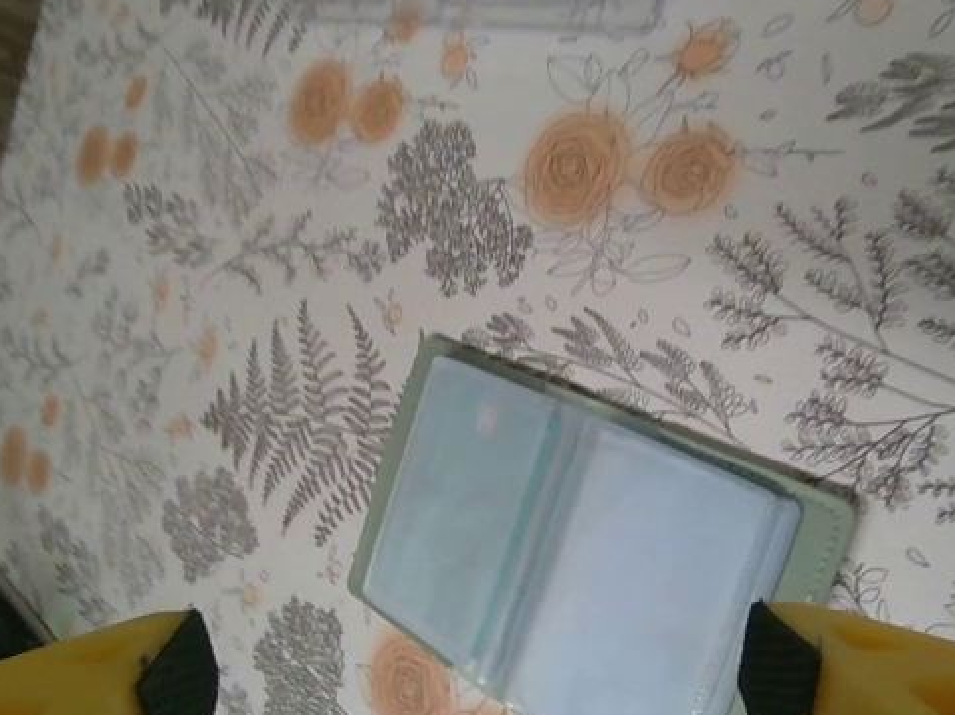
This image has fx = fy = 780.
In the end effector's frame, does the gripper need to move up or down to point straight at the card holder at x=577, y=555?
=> down
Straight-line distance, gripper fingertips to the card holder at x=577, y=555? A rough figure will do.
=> roughly 6 in
